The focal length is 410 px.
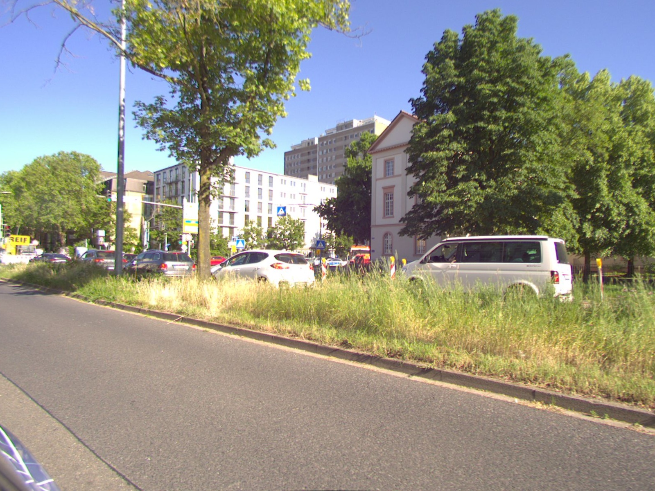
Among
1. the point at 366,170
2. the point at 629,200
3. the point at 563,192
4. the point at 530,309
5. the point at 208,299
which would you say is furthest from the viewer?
the point at 366,170

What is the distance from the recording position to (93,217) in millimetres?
72988

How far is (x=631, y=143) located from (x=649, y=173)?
423cm

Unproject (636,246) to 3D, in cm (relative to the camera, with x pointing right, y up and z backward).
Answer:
(2556, -4, -3322)

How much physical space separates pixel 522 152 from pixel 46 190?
268 ft

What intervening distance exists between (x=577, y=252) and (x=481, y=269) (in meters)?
2.27

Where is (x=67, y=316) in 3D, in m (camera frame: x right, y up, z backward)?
(-6.16, -1.64, -9.82)

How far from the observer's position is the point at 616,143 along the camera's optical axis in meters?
34.0

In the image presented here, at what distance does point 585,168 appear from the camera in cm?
3702

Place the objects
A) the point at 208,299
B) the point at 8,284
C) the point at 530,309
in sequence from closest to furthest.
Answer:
the point at 530,309 < the point at 208,299 < the point at 8,284

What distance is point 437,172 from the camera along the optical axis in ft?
78.9

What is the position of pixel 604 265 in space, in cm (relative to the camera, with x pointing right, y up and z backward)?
(786, -56, -1145)

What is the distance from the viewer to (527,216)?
2226 cm

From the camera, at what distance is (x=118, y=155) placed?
14.4m

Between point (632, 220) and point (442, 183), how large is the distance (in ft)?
66.4

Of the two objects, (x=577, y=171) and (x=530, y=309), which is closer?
(x=530, y=309)

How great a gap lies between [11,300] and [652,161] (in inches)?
1690

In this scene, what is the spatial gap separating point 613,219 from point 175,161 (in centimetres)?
3547

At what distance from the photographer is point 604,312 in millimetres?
4763

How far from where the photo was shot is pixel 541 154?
78.8 feet

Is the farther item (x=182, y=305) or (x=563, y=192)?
(x=563, y=192)

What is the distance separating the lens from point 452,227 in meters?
23.7

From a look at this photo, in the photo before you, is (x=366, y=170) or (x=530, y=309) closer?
(x=530, y=309)
